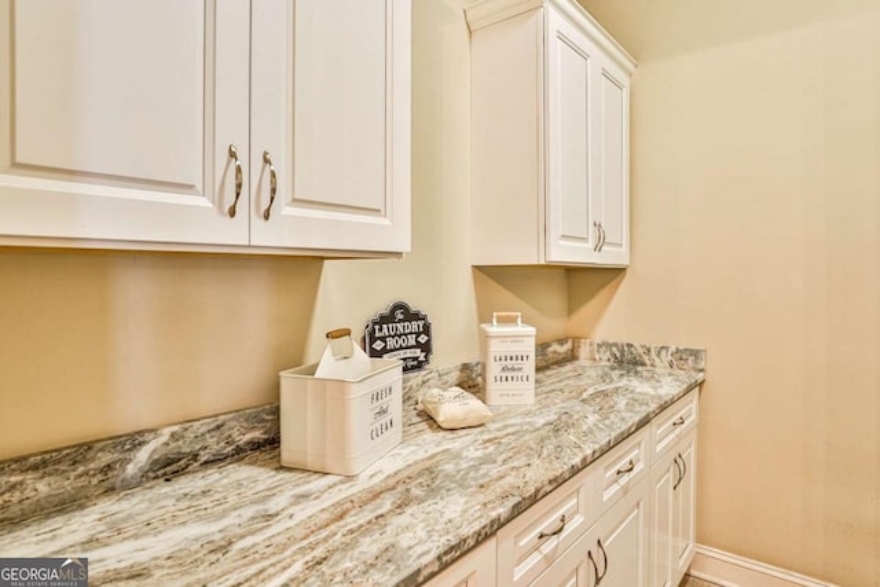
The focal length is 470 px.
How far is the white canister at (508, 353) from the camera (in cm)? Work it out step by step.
Opposite edges: (507, 311), (511, 405)
Actual size ≈ 31.4 cm
Size in the image = √((511 − 507)² + (405 − 311)²) = 94 px
Depth = focal length × actual size ÷ size in the image = 470 × 31.4 ÷ 94 = 157.0 cm
